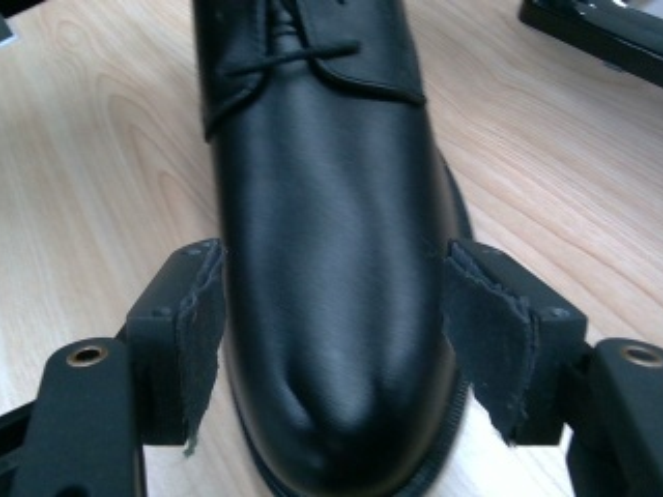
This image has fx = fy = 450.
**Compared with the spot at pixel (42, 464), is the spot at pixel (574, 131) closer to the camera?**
no

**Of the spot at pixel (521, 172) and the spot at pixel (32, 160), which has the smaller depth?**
the spot at pixel (521, 172)

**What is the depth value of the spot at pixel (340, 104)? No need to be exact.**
0.17 m

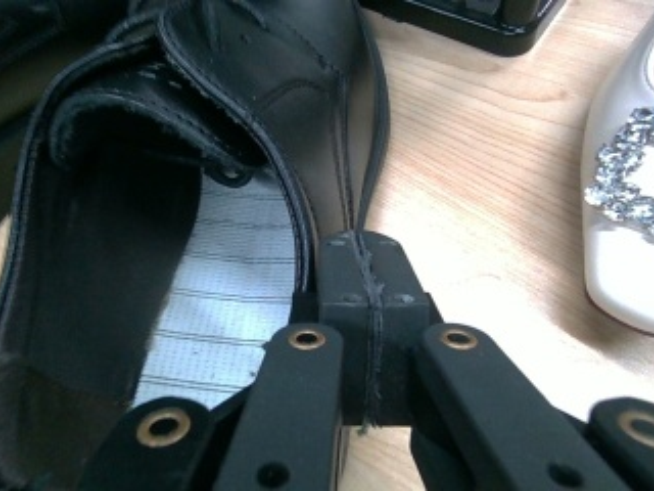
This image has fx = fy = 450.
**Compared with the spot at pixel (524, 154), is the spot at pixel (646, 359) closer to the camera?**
yes

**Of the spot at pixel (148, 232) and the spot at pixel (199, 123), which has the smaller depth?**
the spot at pixel (199, 123)

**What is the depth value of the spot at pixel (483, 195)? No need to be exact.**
0.19 m

